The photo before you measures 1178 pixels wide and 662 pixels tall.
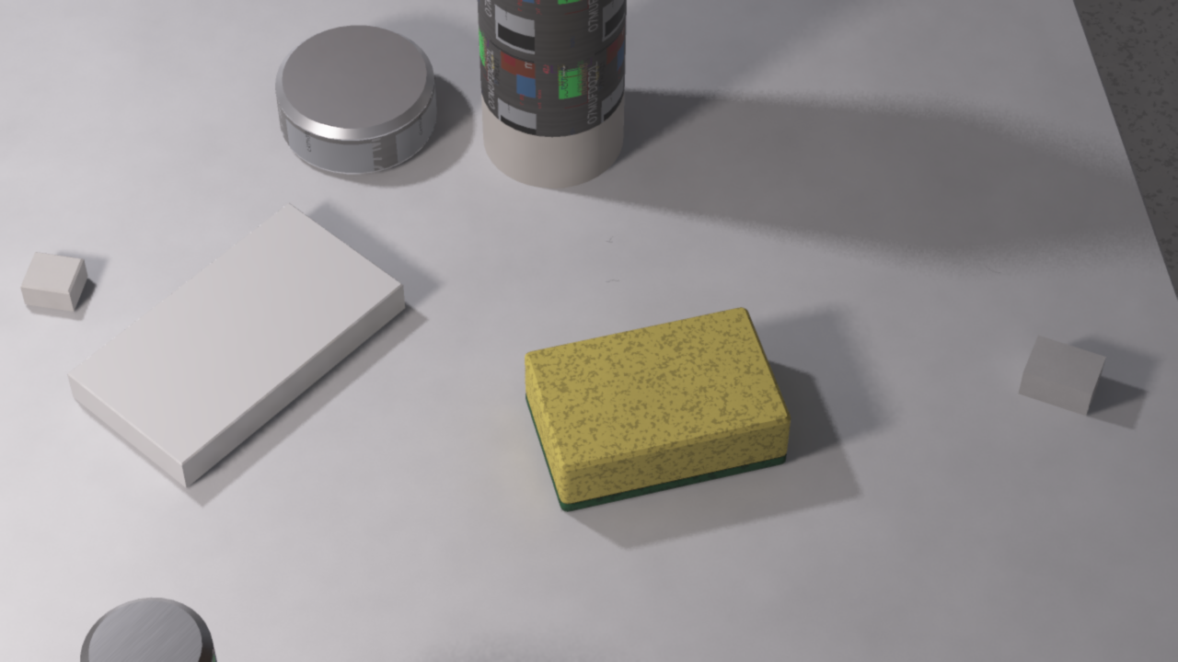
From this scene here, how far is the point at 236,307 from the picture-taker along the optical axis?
1257mm

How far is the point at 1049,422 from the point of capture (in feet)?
4.067

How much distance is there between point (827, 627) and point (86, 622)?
0.344 meters

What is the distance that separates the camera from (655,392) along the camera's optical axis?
47.41 inches

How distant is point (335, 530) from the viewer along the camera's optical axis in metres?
1.197

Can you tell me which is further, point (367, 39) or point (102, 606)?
point (367, 39)

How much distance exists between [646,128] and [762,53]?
0.087 meters

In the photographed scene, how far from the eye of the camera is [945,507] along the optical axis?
1.207m

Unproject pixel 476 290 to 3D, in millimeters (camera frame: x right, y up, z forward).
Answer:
(-58, 21, 1291)

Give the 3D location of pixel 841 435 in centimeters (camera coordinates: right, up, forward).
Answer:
(12.4, -5.1, 123.4)

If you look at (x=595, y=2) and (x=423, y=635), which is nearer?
(x=423, y=635)

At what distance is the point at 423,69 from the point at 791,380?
0.265m

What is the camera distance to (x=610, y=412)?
119.6 centimetres

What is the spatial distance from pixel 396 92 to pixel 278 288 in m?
0.135

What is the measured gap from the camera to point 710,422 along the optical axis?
1193 mm

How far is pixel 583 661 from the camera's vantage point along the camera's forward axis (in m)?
1.153
